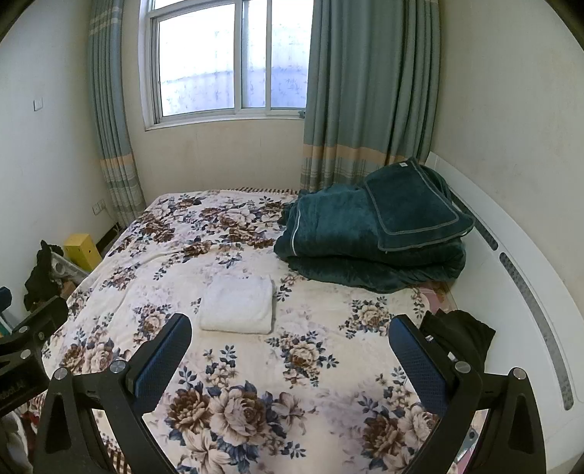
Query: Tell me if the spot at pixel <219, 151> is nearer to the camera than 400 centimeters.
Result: yes
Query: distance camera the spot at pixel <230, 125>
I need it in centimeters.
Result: around 175.4 centimeters
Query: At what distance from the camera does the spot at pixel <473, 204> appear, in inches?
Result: around 43.7 inches
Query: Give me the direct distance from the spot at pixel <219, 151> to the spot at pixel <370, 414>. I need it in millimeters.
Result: around 2065 millimeters
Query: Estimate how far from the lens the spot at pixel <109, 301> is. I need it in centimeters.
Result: around 95.9 centimeters
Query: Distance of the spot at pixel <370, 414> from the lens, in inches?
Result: around 26.8 inches
